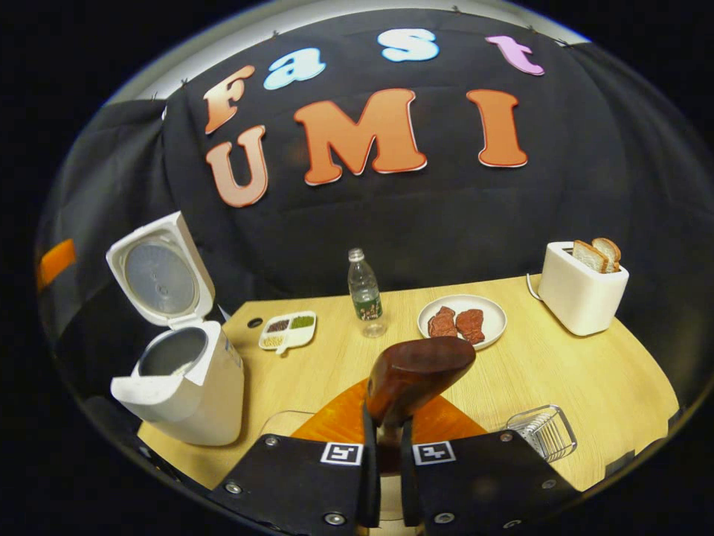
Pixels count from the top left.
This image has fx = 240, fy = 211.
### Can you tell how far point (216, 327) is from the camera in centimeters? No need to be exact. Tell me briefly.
Somewhere near 40cm.

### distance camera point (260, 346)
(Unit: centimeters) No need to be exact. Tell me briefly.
About 55cm from the camera.

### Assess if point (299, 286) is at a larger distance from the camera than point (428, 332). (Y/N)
Y.

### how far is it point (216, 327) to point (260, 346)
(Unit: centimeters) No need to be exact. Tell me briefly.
It comes to 17cm.

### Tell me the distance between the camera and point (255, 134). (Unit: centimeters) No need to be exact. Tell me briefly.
Somewhere near 62cm.

